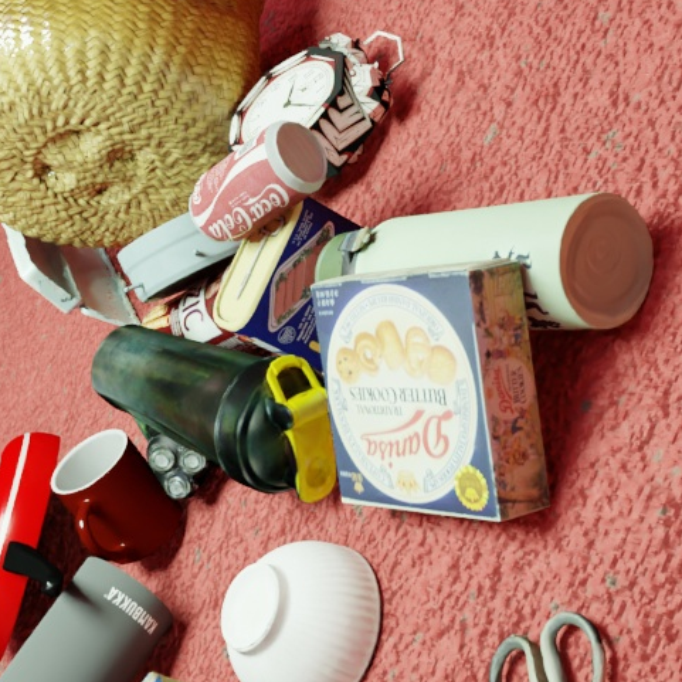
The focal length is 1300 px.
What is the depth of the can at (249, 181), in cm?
89.3
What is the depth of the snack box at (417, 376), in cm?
77.4
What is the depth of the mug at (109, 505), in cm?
103.1
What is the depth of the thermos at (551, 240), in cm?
80.9
